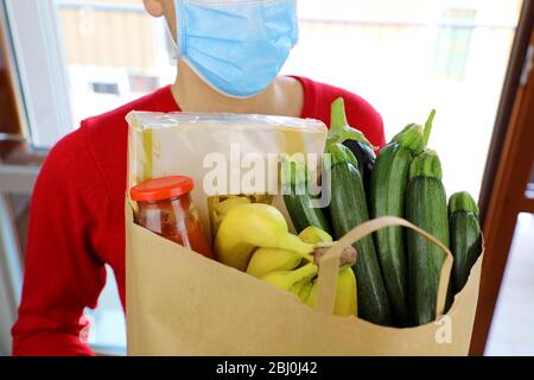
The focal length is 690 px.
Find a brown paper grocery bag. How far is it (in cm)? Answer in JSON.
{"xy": [261, 309], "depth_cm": 61.9}
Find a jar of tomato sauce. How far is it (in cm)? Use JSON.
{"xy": [171, 211], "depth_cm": 65.5}
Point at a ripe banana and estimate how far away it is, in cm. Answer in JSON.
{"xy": [254, 234], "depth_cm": 65.9}
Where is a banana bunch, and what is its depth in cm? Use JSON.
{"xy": [280, 254], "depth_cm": 66.1}
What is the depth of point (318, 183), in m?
0.735
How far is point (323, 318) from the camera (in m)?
0.607
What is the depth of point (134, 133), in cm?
67.1
